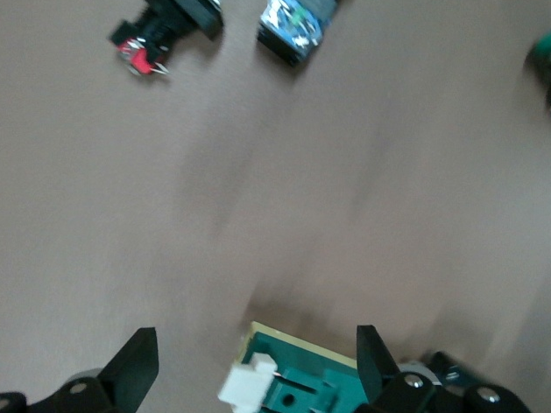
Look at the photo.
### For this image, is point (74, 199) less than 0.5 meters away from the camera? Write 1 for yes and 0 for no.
1

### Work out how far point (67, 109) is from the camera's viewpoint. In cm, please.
21.0 centimeters

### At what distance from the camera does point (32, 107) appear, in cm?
20.7 centimeters

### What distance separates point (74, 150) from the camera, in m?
0.214 meters

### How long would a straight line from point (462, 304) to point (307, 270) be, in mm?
141 millimeters

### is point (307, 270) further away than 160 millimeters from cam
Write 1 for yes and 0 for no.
1

